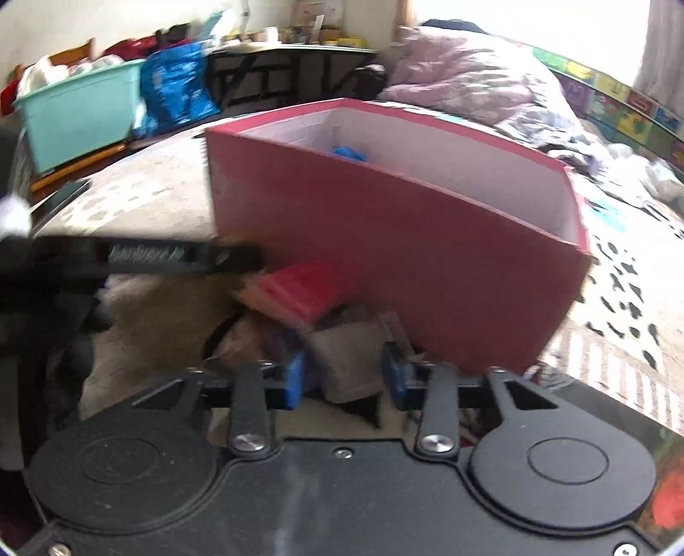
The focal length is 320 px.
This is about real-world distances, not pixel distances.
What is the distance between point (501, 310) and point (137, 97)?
4.154ft

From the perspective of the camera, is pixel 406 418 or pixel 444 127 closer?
pixel 406 418

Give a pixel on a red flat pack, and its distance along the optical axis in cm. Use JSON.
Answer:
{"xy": [308, 289], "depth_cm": 19.0}

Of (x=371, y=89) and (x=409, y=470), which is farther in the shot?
(x=371, y=89)

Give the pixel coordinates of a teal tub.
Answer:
(81, 116)

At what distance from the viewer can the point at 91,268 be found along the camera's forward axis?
0.339 feet

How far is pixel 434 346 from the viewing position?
0.643 ft

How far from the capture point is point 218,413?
0.492 feet

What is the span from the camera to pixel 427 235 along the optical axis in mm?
158

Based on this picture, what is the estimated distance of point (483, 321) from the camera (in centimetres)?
16.5

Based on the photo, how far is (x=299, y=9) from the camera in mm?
1589

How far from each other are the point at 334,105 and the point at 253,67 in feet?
5.767

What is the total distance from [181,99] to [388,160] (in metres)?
1.065

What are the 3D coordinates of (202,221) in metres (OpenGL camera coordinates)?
(-0.147, 0.057, -0.306)

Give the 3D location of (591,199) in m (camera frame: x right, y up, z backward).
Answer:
(0.519, 0.162, -0.505)

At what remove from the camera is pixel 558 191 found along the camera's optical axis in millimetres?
264

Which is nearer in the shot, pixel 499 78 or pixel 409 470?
pixel 409 470

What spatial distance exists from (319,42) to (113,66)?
129.7 cm

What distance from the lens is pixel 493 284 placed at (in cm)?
15.0
